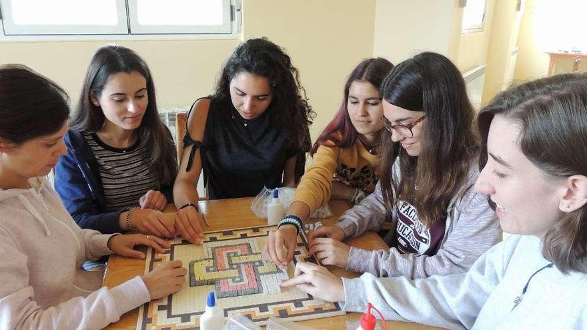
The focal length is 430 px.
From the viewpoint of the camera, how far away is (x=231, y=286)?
1.02m

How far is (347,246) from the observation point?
1165mm

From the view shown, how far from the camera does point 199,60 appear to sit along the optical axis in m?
2.73

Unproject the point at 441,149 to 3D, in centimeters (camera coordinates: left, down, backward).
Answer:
(-40, -4, -115)

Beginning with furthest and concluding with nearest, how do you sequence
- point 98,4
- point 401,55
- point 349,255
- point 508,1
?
point 508,1 > point 401,55 > point 98,4 > point 349,255

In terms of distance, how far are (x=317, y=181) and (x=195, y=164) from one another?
1.70ft

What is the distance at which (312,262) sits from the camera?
45.2 inches

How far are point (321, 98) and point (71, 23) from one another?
64.7 inches

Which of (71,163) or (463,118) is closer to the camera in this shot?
(463,118)

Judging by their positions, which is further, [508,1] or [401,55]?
[508,1]

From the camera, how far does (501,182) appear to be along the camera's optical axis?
2.53 feet

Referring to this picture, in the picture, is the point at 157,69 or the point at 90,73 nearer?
the point at 90,73

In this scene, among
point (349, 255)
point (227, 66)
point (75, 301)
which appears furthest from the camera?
point (227, 66)

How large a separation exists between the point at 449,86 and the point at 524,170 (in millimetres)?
455

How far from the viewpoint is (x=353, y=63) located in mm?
3094

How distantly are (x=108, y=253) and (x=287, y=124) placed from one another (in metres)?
0.85

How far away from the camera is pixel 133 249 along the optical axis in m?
1.19

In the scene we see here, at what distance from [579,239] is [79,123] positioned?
1.52 metres

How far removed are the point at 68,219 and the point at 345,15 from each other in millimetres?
2327

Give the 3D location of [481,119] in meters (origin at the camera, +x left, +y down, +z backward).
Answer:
(-0.38, -0.09, -0.87)

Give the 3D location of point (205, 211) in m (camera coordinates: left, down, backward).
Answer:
(0.30, 0.16, -1.46)

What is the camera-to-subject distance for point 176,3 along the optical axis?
2.71m

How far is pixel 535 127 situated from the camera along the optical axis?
702mm
